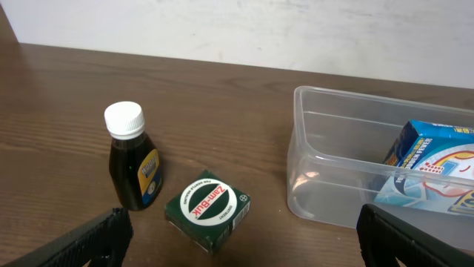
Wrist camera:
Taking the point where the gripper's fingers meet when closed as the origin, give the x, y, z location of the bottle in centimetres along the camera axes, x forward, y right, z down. (12.0, -9.3, -1.1)
